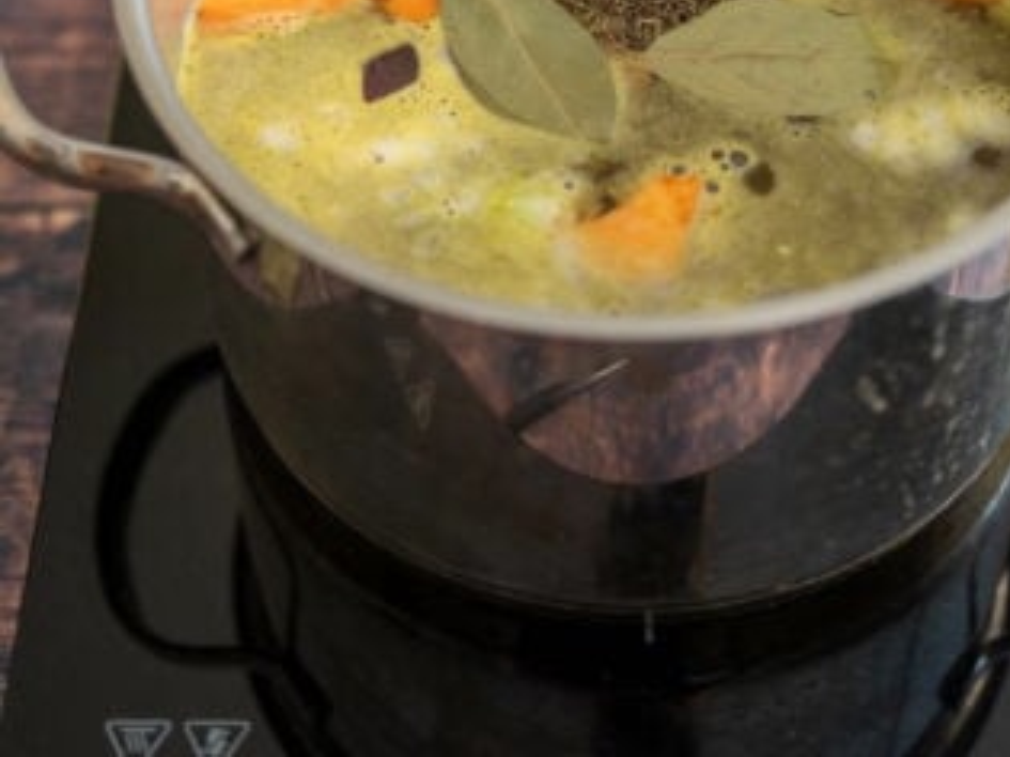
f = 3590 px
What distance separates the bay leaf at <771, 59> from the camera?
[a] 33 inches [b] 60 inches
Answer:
a
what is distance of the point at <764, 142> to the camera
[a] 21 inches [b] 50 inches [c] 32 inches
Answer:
c
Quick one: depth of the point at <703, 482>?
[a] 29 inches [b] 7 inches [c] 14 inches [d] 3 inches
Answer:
a
